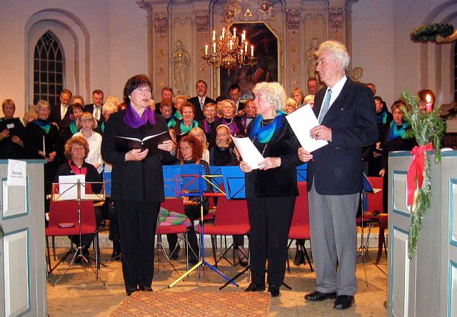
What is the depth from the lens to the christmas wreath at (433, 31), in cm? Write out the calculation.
Edge pixels: (410, 34), (456, 34)
Real span parallel to the image plane ≈ 28.3 cm
Apparent span = 456 − 410 = 46 px
Focal length ≈ 560 px
Depth = focal length × real span ÷ apparent span = 560 × 28.3 ÷ 46 = 344.5 cm
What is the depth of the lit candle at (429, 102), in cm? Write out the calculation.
Edge pixels: (428, 92), (430, 111)
Real span parallel to the image plane ≈ 11.2 cm
Apparent span = √((430 − 428)² + (111 − 92)²) = 19 px
Depth = focal length × real span ÷ apparent span = 560 × 11.2 ÷ 19 = 330.1 cm
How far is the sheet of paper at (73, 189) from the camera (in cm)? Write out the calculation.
Edge pixels: (58, 188), (85, 188)
Real span parallel to the image plane ≈ 25.9 cm
Apparent span = 85 − 58 = 27 px
Depth = focal length × real span ÷ apparent span = 560 × 25.9 ÷ 27 = 537.2 cm
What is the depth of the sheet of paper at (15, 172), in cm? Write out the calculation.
Edge pixels: (16, 159), (16, 186)
Real span parallel to the image plane ≈ 17.1 cm
Apparent span = 186 − 159 = 27 px
Depth = focal length × real span ÷ apparent span = 560 × 17.1 ÷ 27 = 354.7 cm
